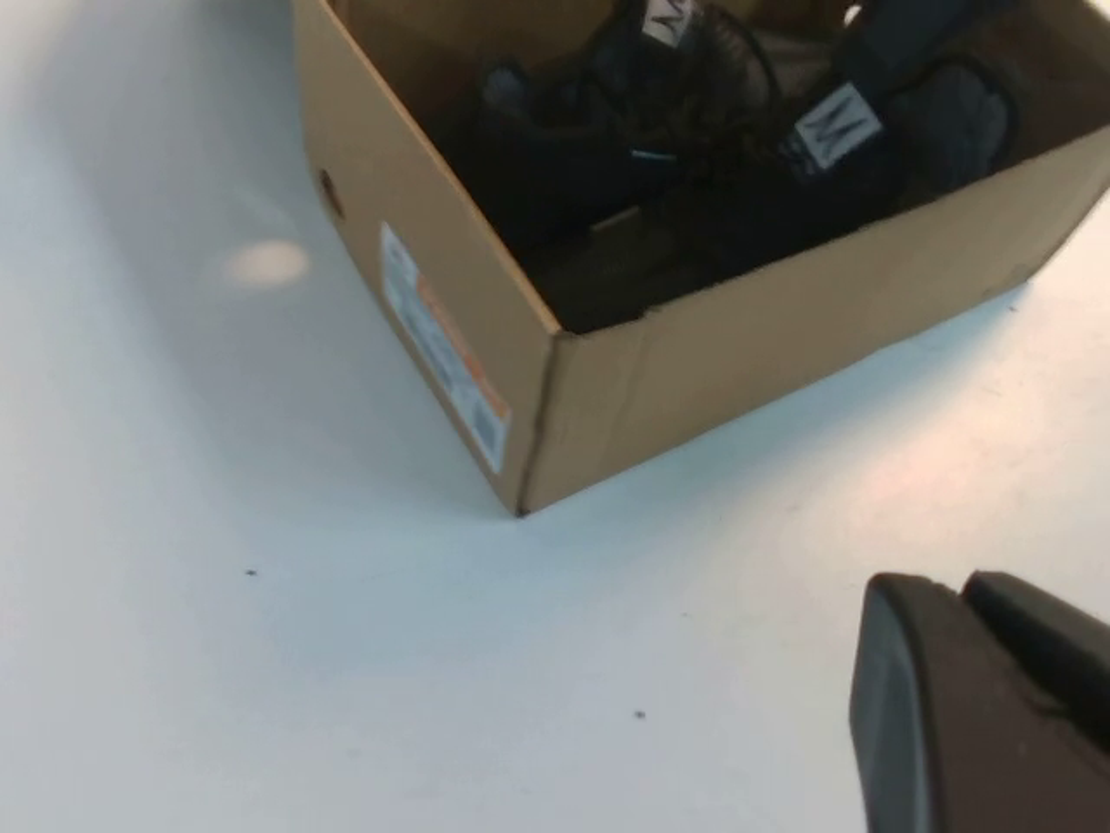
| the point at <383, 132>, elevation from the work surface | 0.111 metres |
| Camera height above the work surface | 0.388 metres |
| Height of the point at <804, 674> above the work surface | 0.000 metres |
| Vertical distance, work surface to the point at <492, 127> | 0.093 metres |
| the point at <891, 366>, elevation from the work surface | 0.000 metres |
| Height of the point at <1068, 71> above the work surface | 0.103 metres |
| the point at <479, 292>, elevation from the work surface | 0.101 metres |
